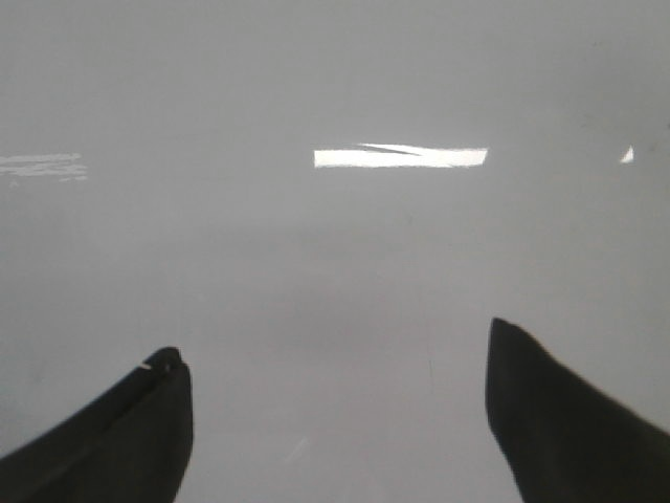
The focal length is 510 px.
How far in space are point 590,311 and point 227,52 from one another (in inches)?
13.32

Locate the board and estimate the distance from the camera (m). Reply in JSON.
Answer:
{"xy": [335, 252], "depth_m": 0.399}

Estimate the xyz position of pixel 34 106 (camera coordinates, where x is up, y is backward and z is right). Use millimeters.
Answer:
(102, -401, -229)

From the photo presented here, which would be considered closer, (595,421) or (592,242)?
(595,421)

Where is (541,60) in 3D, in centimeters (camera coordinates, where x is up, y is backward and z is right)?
(13.0, -37.7, 15.2)

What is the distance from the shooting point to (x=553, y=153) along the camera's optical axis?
0.385 meters

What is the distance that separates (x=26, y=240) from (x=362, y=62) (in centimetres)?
29.6

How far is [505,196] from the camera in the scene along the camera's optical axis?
1.276 ft

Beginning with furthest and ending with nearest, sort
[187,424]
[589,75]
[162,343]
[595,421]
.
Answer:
[162,343]
[589,75]
[187,424]
[595,421]

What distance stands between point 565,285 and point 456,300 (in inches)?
3.24

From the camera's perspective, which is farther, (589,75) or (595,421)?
(589,75)

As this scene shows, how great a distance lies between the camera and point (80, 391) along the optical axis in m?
0.421

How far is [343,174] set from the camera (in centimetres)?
39.3

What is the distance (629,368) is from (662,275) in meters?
0.076

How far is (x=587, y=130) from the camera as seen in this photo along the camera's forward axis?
1.252 feet

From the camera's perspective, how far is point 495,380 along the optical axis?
0.112 m

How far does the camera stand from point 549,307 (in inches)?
15.65

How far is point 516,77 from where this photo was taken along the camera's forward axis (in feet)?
1.244
